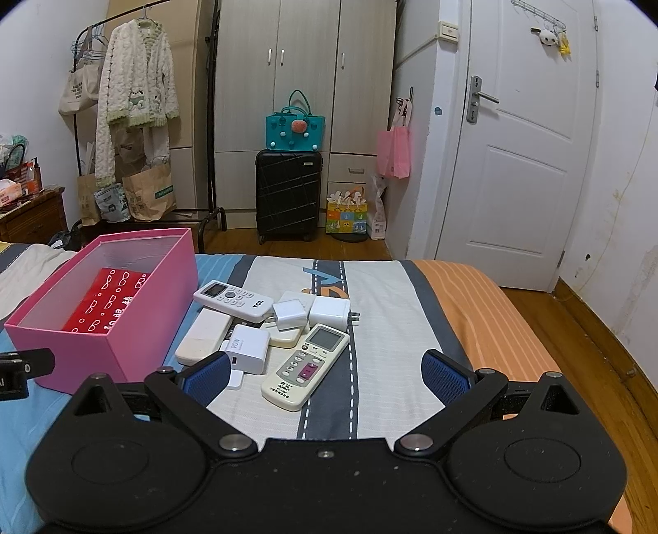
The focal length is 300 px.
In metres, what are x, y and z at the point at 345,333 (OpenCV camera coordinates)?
(0.029, 0.063, 0.409)

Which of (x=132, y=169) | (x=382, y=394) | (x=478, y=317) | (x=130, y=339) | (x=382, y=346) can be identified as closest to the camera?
(x=130, y=339)

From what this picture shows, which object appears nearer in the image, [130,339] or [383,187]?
[130,339]

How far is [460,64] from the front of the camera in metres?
0.95

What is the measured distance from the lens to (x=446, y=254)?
1.42 meters

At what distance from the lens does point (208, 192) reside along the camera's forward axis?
1.89 m

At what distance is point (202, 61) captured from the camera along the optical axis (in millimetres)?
1426

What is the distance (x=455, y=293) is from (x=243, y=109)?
62.67 inches

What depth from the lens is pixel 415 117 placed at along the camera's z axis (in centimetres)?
127.4

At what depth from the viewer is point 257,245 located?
171.7 centimetres

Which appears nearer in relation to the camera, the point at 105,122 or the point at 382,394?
the point at 382,394

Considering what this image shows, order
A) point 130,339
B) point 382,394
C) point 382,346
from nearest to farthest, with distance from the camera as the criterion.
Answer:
point 130,339
point 382,394
point 382,346

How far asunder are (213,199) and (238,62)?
86.4 centimetres

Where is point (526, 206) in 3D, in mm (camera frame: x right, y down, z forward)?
(1023, -406, 1263)

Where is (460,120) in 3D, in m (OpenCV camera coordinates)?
(0.591, -0.719, 1.089)

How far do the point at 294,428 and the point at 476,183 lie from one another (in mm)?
1341

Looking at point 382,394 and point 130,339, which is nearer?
point 130,339

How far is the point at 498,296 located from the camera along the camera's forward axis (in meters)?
0.56

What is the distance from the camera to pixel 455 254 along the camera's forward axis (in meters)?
1.42

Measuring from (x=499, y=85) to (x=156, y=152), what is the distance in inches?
74.03

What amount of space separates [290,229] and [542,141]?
4.786ft

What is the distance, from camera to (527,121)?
103.7cm

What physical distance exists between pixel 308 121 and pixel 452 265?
1208mm
